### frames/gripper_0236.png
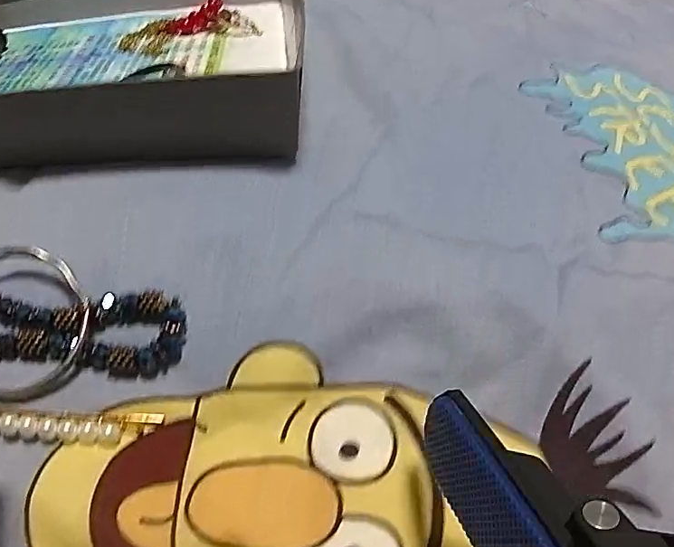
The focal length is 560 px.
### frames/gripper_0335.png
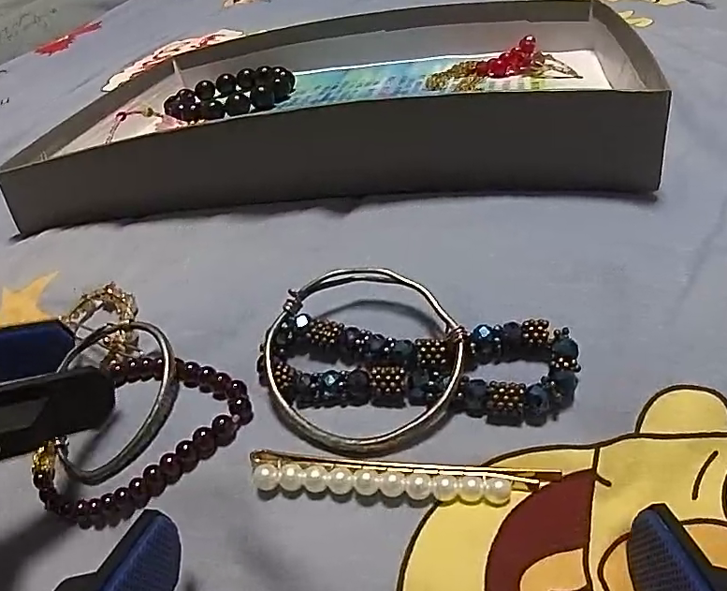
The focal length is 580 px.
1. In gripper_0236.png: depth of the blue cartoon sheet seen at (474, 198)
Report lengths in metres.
0.205 metres.
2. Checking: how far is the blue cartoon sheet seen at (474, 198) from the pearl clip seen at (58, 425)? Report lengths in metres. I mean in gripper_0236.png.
About 0.161 metres.
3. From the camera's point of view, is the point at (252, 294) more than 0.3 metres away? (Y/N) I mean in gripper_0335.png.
N
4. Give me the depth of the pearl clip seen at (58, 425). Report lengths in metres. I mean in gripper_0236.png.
0.130 metres from the camera.
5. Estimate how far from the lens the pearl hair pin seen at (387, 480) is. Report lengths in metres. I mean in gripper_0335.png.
0.118 metres from the camera.
